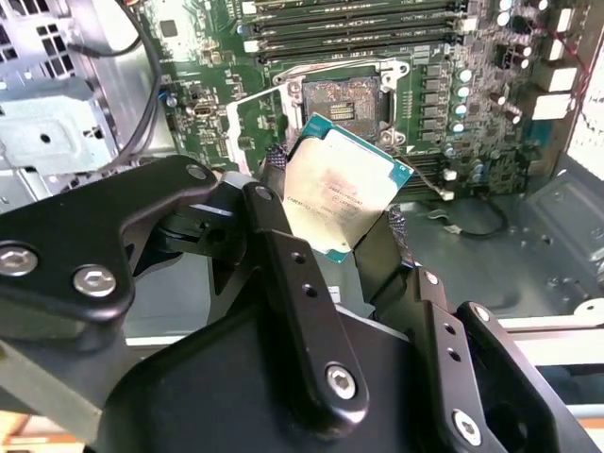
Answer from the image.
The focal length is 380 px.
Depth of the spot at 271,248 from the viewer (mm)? The spot at 271,248 sits about 86 mm away.
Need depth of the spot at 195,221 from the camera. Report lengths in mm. The spot at 195,221 sits about 101 mm away.
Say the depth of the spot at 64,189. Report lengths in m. The camera is 0.27 m from the spot at 64,189.
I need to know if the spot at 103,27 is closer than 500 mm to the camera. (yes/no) yes
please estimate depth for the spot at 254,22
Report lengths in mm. Approximately 255 mm.
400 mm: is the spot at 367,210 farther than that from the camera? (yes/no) no
